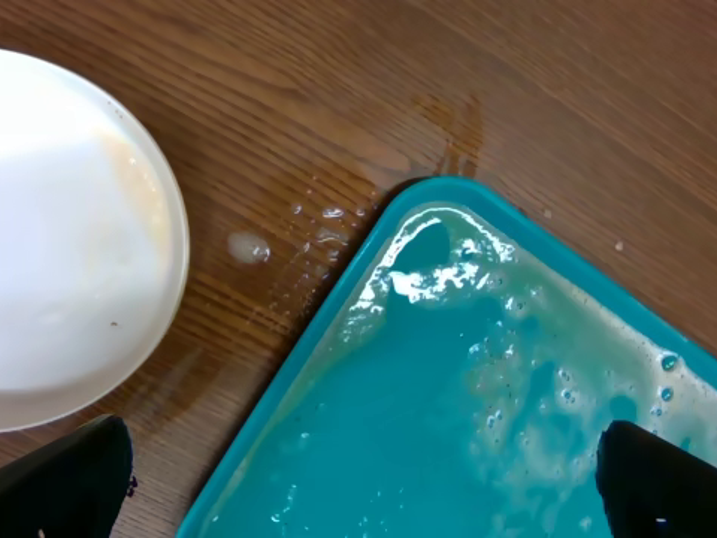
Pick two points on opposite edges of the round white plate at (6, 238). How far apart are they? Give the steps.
Real size ≈ 18.1 cm
Edge pixels: (38, 59), (38, 425)
Size in the image = 425 − 59 = 366 px
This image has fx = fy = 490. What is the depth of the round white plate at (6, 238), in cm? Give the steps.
Distance from the camera = focal length × real size ÷ size in the image = 490 × 18.1 ÷ 366 = 24.2 cm
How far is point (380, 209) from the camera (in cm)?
30.2
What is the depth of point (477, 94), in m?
0.31
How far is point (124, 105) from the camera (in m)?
0.27
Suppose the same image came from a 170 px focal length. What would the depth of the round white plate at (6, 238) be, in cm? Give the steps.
Distance from the camera = focal length × real size ÷ size in the image = 170 × 18.1 ÷ 366 = 8.4 cm
